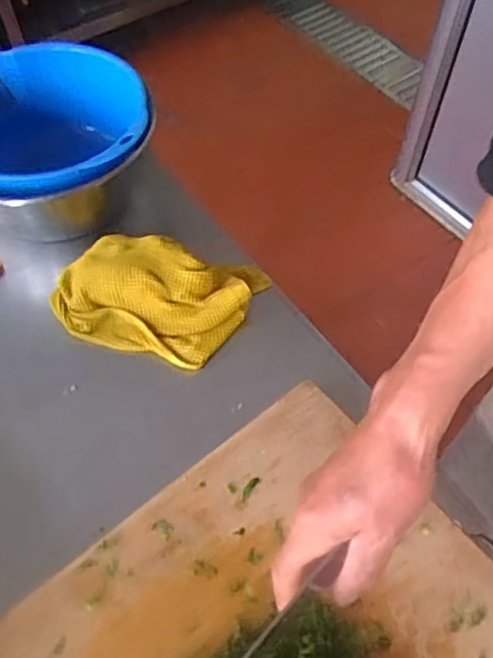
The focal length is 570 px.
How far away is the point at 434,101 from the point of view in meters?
1.54

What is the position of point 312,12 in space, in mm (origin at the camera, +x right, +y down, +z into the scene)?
(298, -1433, 2541)

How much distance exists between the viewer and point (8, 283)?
0.69m

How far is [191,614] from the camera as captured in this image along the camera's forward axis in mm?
468

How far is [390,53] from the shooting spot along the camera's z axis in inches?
90.91

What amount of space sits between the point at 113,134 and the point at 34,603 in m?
0.59

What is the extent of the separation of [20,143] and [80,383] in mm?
397

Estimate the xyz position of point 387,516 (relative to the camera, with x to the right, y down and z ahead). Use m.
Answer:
(0.088, 0.117, 0.356)

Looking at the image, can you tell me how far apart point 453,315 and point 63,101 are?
2.049 feet

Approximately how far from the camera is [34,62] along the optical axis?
727 millimetres

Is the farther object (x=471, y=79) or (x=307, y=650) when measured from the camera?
(x=471, y=79)

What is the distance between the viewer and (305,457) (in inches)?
21.13

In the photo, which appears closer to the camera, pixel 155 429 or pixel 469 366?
pixel 469 366

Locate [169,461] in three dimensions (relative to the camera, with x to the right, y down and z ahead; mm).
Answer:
(-86, 147, 632)

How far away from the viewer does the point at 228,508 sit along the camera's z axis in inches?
20.24

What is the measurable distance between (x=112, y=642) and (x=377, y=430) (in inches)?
11.07

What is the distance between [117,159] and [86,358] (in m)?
0.22

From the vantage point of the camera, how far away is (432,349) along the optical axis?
1.201 feet

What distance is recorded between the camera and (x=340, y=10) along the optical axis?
101.40 inches

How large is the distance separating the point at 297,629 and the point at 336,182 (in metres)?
1.65

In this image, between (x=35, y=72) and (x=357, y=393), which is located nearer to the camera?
(x=357, y=393)

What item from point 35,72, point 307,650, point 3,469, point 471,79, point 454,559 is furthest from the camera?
point 471,79

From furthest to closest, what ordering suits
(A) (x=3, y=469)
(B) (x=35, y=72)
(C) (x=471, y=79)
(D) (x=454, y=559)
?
(C) (x=471, y=79) → (B) (x=35, y=72) → (A) (x=3, y=469) → (D) (x=454, y=559)
